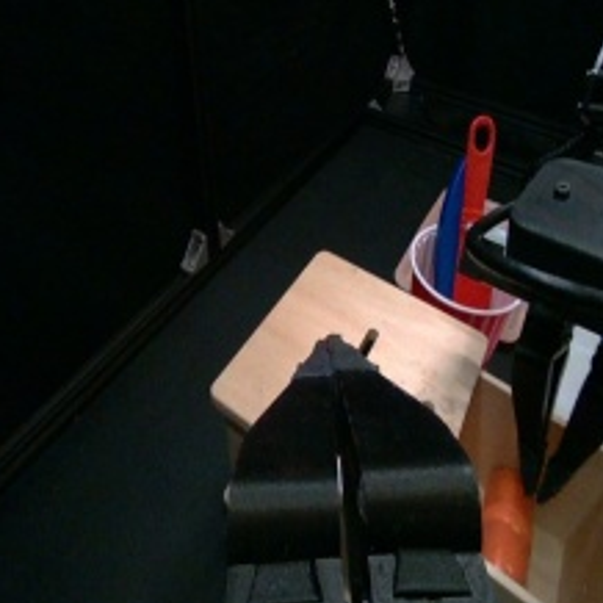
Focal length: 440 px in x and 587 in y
The surface at (x=446, y=360) sits 12 inches from the camera.
The surface at (x=391, y=59) sits 35 inches from the camera.
The surface at (x=255, y=125) sits 22 inches from the camera.
The surface at (x=73, y=42) sits 13 inches from the camera.
The surface at (x=40, y=178) sits 13 inches from the camera.
The surface at (x=211, y=582) sits 13 inches from the camera.
